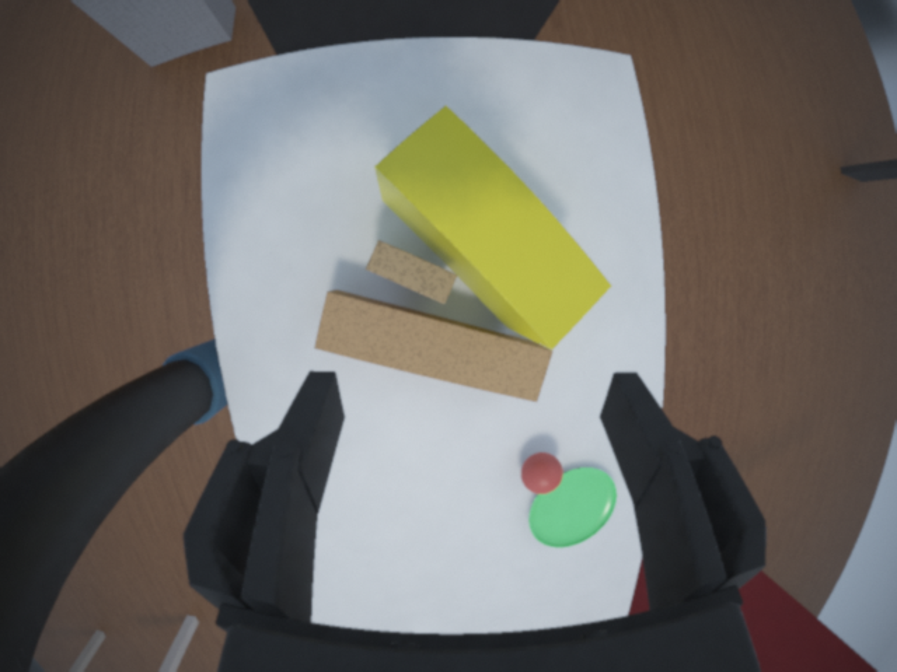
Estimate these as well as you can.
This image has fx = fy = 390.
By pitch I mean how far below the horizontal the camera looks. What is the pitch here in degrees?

~79°

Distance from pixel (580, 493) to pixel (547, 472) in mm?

~112 millimeters

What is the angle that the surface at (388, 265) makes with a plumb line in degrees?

~90°

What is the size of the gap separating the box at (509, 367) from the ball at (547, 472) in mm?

~81 millimeters

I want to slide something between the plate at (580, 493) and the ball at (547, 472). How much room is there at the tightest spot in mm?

~9 millimeters

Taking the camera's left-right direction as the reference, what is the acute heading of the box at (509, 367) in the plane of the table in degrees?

~16°

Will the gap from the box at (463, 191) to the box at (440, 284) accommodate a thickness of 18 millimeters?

no

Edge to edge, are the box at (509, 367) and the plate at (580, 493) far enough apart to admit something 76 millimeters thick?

yes

